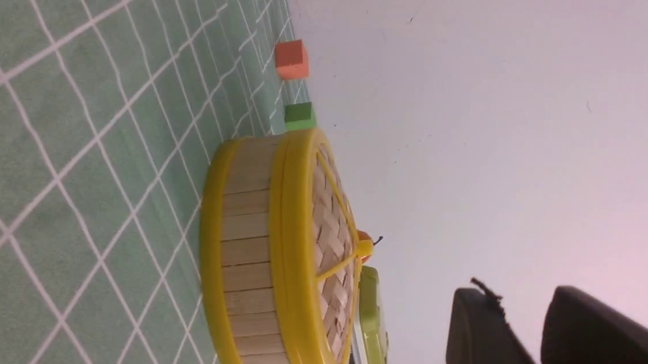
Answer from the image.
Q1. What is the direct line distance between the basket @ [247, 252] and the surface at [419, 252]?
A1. About 64.8 cm, straight-line.

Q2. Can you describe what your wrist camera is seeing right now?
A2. The view is tilted, with a green surface crossed by pale diagonal lines and a plain light grey area beside it. A round object with yellow rims and a woven tan face takes up the middle, with small orange, green and yellow objects around it. Dark gripper parts show at the bottom right.

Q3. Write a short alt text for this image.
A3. Round woven object with yellow rims on a green lined surface

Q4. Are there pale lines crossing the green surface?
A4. Yes, pale lines crisscross the green surface in a diamond pattern.

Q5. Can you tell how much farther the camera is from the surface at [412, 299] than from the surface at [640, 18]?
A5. 26.4 cm more distance.

